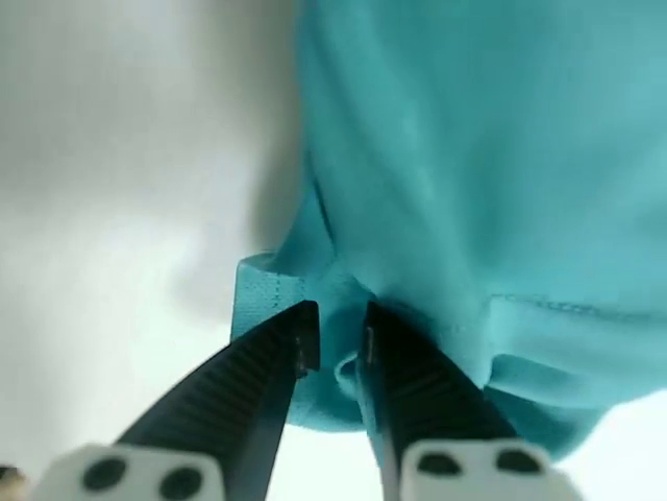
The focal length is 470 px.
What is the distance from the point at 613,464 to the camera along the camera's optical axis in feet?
0.636

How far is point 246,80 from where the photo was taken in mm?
130

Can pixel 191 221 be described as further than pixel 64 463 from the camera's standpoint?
Yes

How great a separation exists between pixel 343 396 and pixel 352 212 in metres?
0.058

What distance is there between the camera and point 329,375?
0.475 feet

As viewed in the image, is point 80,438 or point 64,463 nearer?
point 64,463

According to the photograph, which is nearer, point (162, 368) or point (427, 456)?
point (427, 456)

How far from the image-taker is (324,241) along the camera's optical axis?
140 millimetres

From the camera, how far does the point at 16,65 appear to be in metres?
0.128

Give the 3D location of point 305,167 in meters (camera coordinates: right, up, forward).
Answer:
(-0.011, 0.025, 0.141)

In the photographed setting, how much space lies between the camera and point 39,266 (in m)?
0.155

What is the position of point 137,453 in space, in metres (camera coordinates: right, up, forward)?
(-0.033, -0.033, 0.076)

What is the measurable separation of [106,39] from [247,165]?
1.91 inches

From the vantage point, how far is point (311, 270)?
0.142 metres

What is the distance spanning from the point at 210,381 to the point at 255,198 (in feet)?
0.208

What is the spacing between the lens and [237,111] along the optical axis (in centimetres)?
13.4

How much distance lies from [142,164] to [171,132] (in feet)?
0.046
